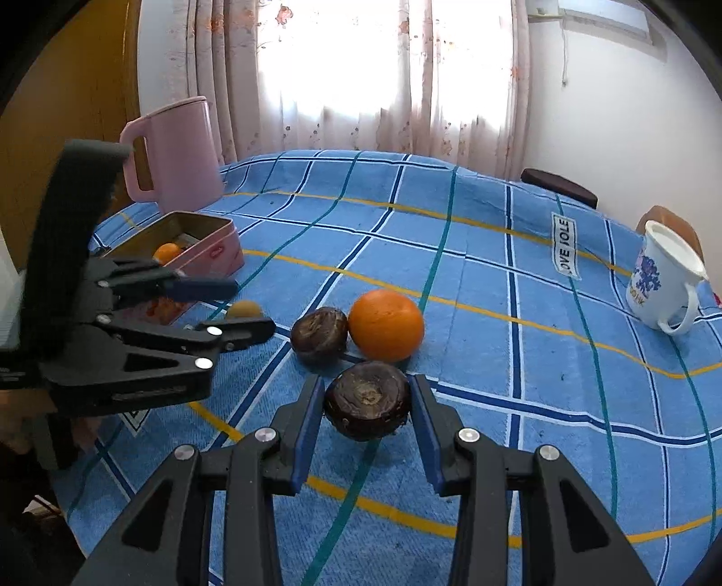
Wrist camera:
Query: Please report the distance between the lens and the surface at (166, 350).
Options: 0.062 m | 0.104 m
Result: 0.104 m
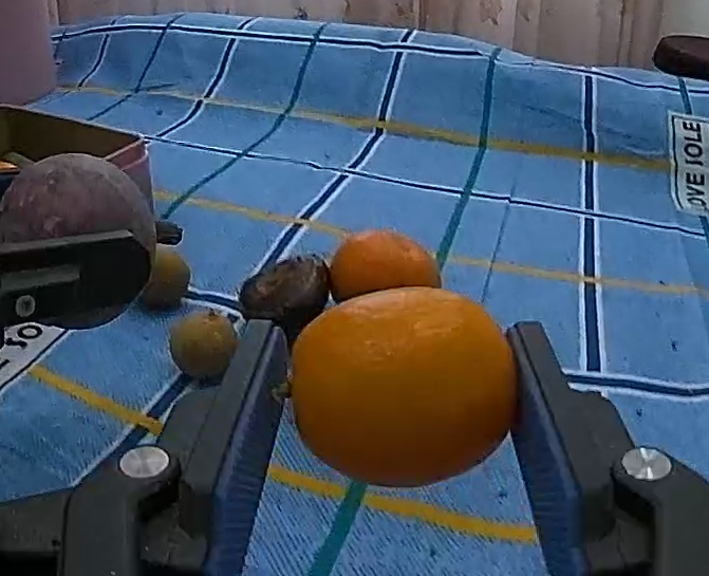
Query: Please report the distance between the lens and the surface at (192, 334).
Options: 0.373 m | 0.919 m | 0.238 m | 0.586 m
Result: 0.238 m
